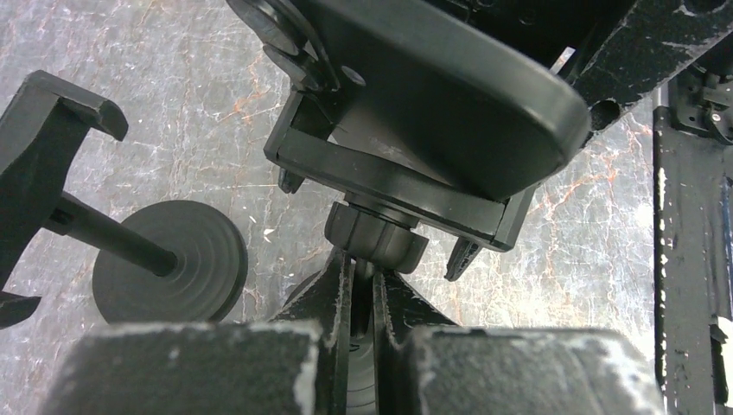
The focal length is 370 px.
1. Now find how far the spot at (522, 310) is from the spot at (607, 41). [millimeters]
255 millimeters
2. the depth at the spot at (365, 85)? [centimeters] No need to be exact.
9 centimeters
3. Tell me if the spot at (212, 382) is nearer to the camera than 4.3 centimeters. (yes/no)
yes
